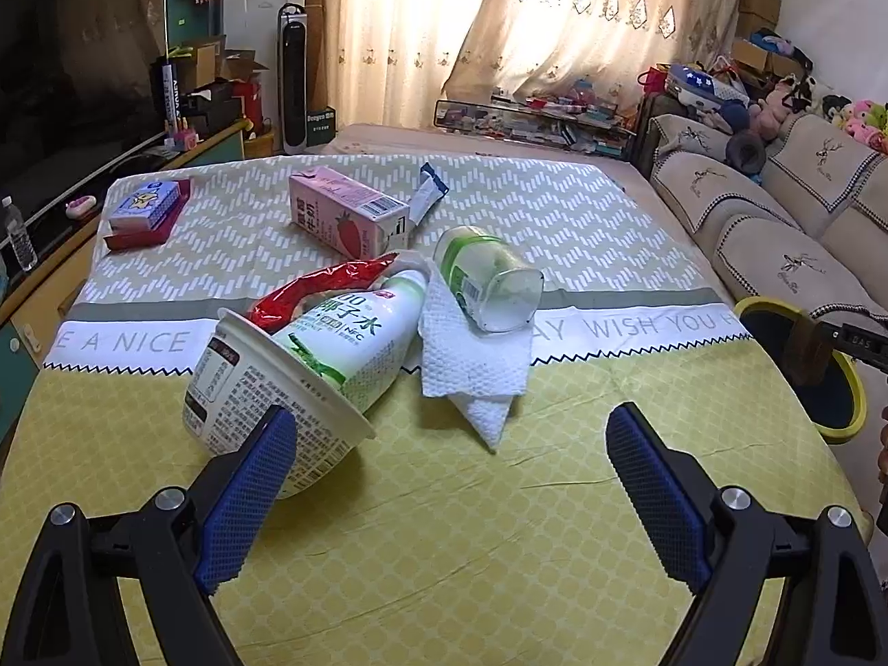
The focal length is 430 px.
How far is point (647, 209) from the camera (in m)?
1.900
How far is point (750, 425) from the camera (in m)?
0.248
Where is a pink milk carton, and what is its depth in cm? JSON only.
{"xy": [352, 217], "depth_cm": 32.3}
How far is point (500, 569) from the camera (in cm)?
17.1
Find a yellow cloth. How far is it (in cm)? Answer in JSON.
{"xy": [444, 586], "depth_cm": 16.3}
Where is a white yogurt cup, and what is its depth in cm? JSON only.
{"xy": [245, 375], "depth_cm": 15.1}
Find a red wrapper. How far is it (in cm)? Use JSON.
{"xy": [272, 313], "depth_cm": 21.9}
